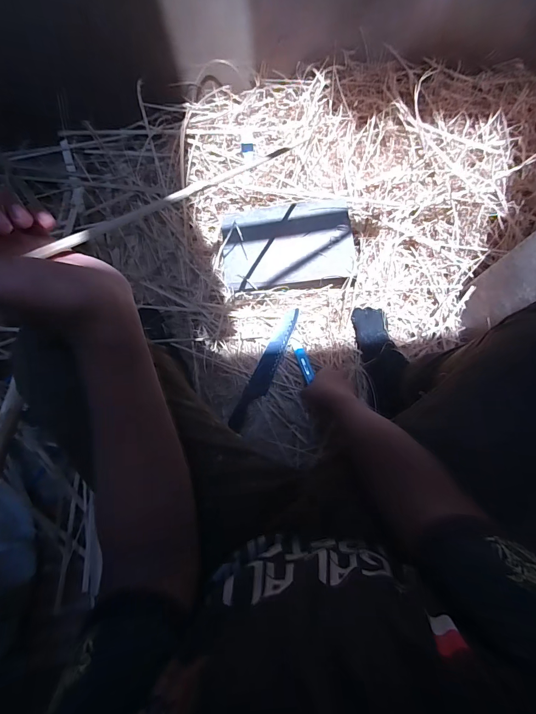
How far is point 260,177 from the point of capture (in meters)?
0.84

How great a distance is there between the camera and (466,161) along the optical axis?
82.3cm

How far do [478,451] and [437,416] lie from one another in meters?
0.08

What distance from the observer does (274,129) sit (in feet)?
2.80

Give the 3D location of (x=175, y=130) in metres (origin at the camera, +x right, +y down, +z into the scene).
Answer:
(-0.227, -0.553, 0.866)

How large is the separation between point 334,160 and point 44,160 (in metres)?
0.73

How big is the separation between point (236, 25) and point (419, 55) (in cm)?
43.9

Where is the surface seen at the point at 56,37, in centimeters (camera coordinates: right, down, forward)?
(-46.0, -69.4, 76.3)

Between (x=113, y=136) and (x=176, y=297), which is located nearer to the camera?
(x=176, y=297)

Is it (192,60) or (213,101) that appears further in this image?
(213,101)

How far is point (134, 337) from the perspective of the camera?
0.28 meters

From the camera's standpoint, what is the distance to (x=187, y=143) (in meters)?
0.84

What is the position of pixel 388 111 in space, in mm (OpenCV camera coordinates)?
(268, -551, 813)

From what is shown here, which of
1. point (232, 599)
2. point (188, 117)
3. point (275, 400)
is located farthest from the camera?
point (188, 117)

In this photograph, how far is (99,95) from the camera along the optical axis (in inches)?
33.63

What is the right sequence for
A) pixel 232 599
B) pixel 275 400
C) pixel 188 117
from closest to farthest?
1. pixel 232 599
2. pixel 275 400
3. pixel 188 117

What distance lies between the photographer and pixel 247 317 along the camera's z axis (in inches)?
30.57

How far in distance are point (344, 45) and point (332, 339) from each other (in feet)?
2.15

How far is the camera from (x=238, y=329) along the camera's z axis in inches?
30.46

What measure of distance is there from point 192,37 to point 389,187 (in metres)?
0.54

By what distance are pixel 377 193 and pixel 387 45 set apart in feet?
1.08

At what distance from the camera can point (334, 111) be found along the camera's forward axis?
0.83 m
